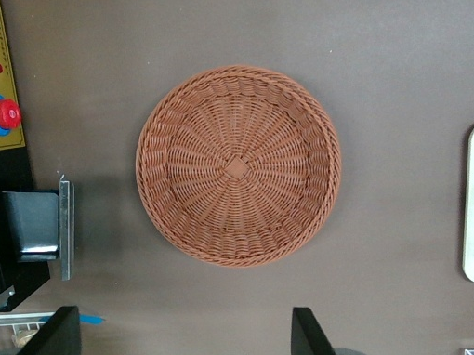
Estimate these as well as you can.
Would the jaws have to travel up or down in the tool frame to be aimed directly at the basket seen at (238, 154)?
up
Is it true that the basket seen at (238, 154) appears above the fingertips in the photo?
yes
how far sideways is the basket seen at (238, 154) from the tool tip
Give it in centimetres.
right: 4.9 centimetres
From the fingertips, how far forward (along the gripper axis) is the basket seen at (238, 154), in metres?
about 0.397 metres
